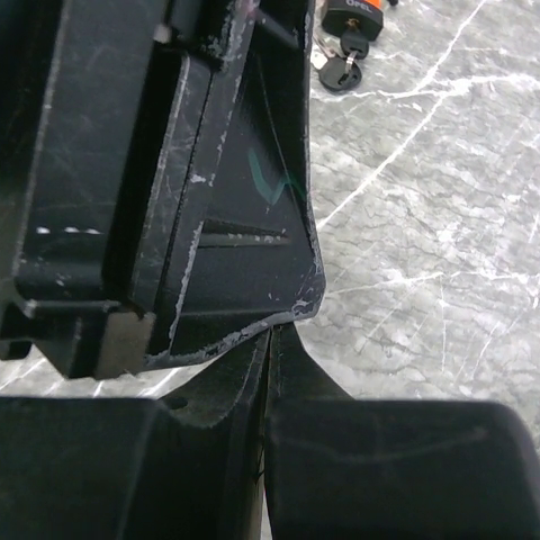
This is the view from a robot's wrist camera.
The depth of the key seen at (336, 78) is 32.0 cm.
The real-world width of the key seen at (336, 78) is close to 2.9 cm.
